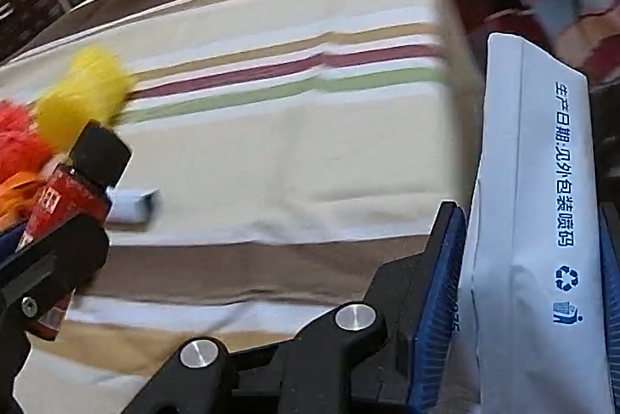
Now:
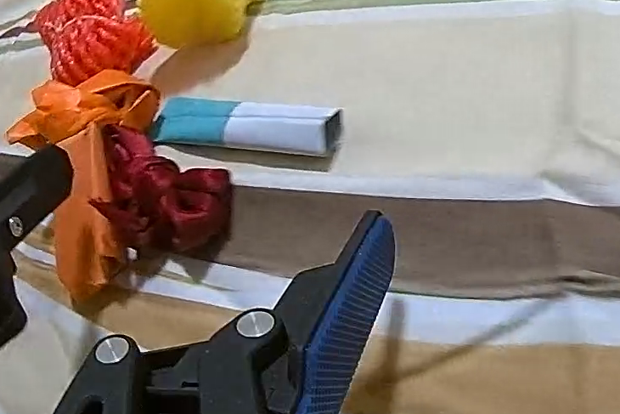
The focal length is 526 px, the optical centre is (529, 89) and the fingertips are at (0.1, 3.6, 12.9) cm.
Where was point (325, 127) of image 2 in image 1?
[145, 203]
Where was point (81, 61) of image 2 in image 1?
[3, 166]
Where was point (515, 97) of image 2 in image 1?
[255, 173]
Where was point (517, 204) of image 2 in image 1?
[236, 245]
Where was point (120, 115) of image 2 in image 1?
[28, 203]
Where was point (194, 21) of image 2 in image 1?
[73, 134]
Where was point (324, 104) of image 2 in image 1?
[148, 186]
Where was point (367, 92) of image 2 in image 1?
[173, 176]
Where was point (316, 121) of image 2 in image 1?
[138, 199]
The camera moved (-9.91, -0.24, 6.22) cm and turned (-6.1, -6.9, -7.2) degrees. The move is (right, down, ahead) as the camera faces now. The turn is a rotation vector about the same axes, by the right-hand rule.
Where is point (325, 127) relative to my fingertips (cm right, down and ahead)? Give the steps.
Match in image 1: (145, 203)
Lens distortion: too large to triangulate
Depth ≈ 16.1 cm
Right of the camera ≈ -6.6 cm
Down from the camera ≈ 1.2 cm
Offset = (right, down, depth) - fingertips = (-6.6, 1.2, 16.1) - (0.1, 3.6, 12.9) = (-6.7, -2.4, 3.2) cm
Between the fingers? no
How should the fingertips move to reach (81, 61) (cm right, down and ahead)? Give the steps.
Match in image 1: (3, 166)
Lens distortion: too large to triangulate
Depth ≈ 16.6 cm
Right of the camera ≈ -19.4 cm
Down from the camera ≈ -1.2 cm
Offset = (right, down, depth) - fingertips = (-19.4, -1.2, 16.6) - (0.1, 3.6, 12.9) = (-19.5, -4.8, 3.7) cm
Between the fingers? no
